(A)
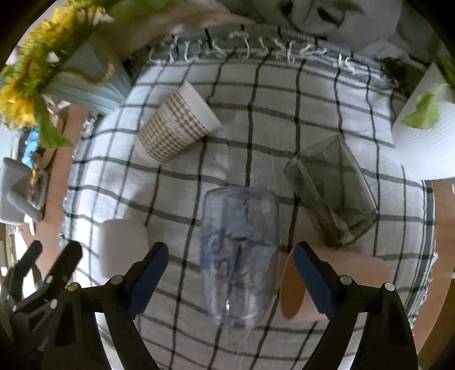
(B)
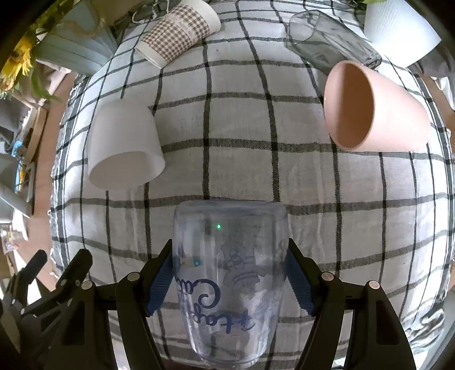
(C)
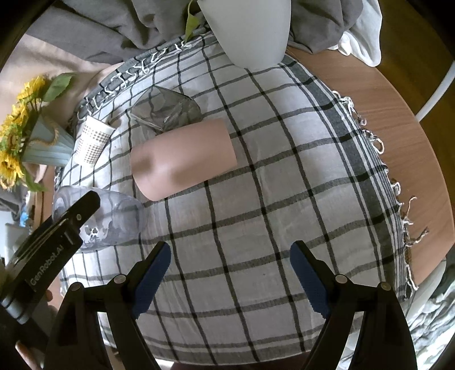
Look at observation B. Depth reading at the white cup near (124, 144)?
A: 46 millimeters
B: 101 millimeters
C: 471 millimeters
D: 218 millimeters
B
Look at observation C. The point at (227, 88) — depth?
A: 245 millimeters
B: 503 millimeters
A
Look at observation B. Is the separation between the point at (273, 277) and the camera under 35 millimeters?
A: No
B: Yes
A
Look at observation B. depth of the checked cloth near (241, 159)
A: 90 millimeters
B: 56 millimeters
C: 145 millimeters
C
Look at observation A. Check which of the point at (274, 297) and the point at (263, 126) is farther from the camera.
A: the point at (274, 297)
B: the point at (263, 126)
B
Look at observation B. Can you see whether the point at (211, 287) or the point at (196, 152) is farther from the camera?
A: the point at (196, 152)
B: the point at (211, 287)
A
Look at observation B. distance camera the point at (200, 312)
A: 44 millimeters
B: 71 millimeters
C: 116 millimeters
B
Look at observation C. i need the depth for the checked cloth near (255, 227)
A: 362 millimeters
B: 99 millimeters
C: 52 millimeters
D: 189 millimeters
D
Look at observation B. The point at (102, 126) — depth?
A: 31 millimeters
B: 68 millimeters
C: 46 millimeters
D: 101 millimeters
D
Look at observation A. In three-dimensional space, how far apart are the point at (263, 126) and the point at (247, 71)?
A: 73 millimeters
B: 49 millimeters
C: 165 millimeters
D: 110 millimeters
D
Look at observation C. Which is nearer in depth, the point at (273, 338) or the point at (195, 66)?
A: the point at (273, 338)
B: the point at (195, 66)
A
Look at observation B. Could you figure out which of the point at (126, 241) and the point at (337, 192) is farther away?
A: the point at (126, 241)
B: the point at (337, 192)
A
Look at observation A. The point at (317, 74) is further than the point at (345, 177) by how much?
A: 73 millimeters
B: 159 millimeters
A
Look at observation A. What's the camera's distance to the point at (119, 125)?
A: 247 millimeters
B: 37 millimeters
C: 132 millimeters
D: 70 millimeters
A
